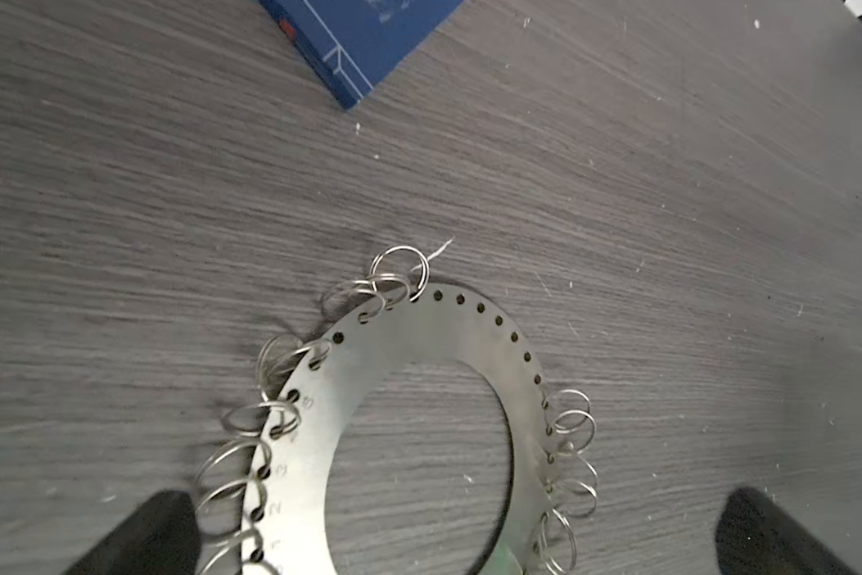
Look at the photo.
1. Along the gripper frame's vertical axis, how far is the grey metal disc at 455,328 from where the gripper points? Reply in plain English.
For the arm to point straight at the grey metal disc at 455,328, its up/down shift in gripper coordinates is 0.055 metres down.
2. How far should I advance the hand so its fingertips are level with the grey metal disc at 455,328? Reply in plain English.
The gripper's remaining advance to be level with the grey metal disc at 455,328 is 0.121 metres.
